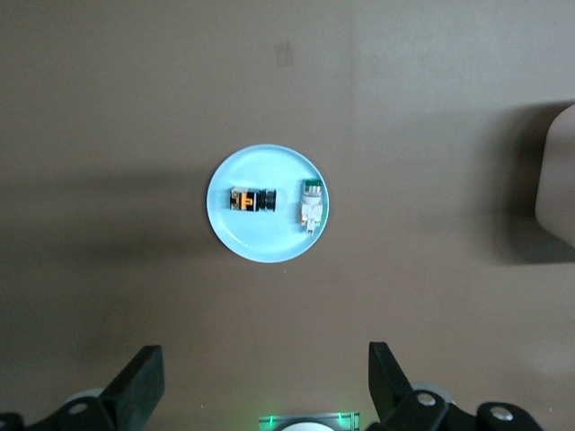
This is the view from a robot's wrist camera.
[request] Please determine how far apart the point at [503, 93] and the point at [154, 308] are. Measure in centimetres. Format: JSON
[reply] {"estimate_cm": 64.8}
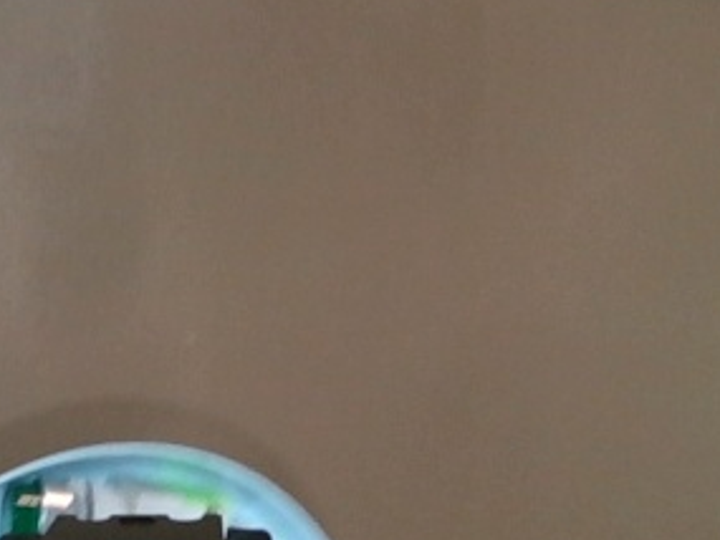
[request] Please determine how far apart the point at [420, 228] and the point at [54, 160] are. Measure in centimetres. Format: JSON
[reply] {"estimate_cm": 14.2}
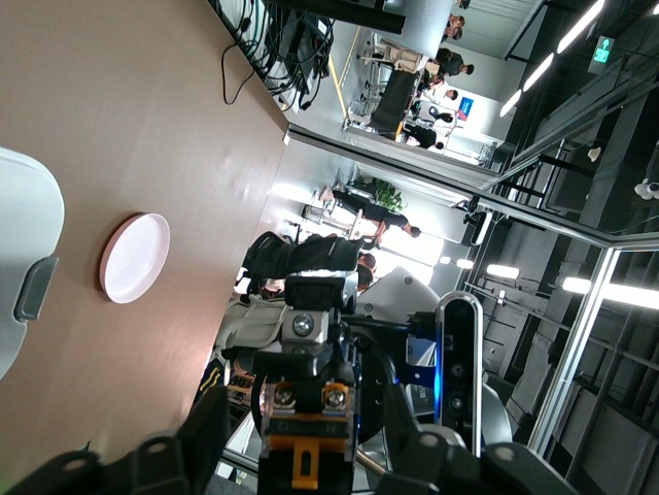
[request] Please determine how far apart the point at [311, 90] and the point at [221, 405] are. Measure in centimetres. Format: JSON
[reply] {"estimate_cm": 142.6}
